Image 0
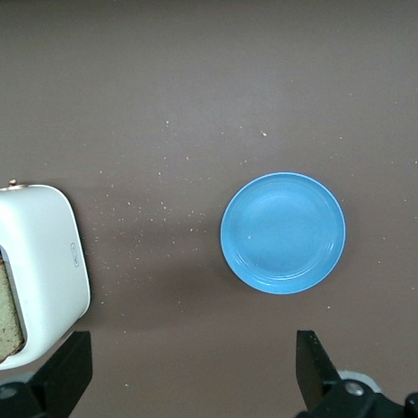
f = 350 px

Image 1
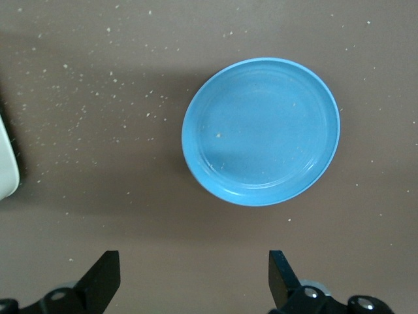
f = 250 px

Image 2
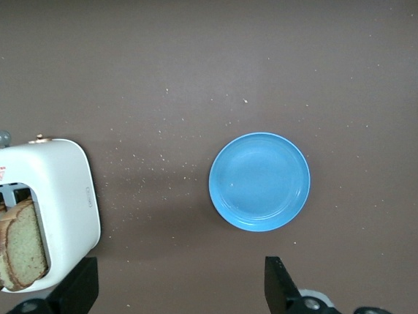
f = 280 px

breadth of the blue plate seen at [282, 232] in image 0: 197 millimeters
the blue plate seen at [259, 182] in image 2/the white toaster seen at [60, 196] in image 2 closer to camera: the white toaster
